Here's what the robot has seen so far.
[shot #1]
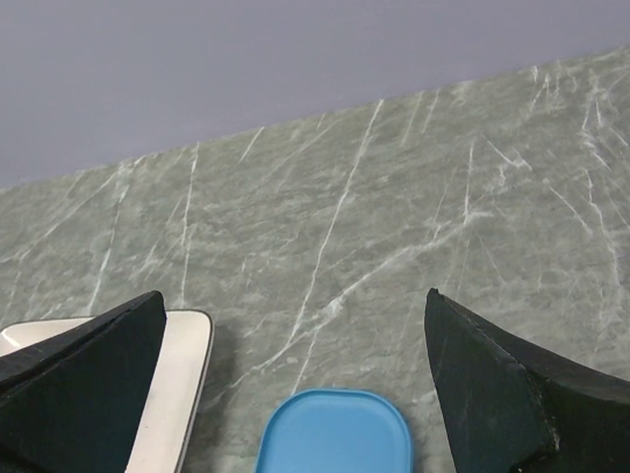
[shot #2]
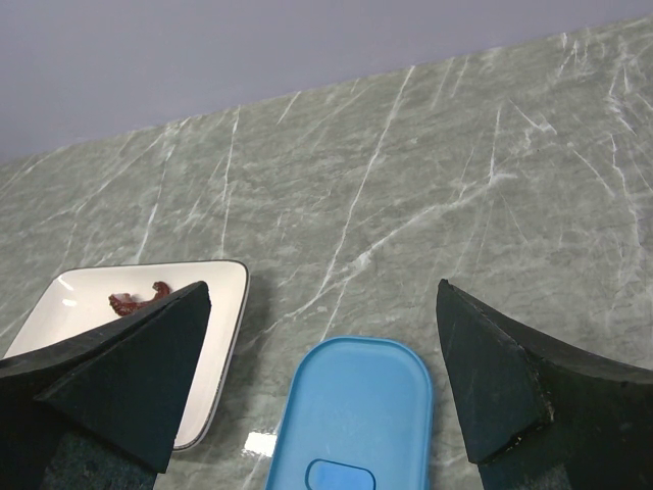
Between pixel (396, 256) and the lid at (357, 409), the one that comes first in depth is the lid at (357, 409).
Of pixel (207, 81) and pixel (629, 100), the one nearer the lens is pixel (629, 100).
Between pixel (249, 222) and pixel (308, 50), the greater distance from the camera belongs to pixel (308, 50).
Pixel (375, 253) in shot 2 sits 347mm from the camera.
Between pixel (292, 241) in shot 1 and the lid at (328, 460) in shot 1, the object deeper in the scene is pixel (292, 241) in shot 1.
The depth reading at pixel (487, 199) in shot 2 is 341mm.
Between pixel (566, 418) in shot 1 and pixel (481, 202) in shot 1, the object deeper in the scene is pixel (481, 202) in shot 1.
